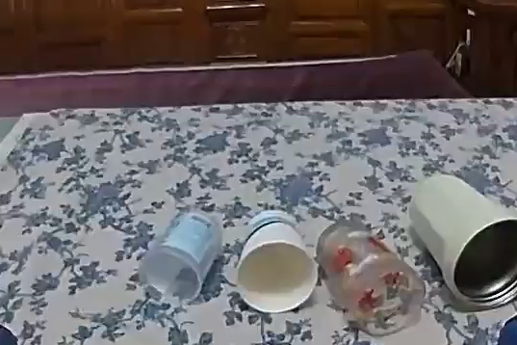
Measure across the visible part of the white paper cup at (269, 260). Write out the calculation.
Actual size ≈ 6.8 cm
Opposite edges: (241, 253), (317, 273)
Apparent size = √((317 − 241)² + (273 − 253)²) = 79 px
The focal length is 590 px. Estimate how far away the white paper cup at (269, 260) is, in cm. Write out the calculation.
Depth = focal length × actual size ÷ apparent size = 590 × 6.8 ÷ 79 = 50.8 cm
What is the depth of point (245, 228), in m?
0.633
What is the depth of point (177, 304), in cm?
52.0
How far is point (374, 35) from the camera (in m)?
1.561
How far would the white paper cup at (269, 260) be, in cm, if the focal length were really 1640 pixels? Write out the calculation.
Depth = focal length × actual size ÷ apparent size = 1640 × 6.8 ÷ 79 = 141.2 cm
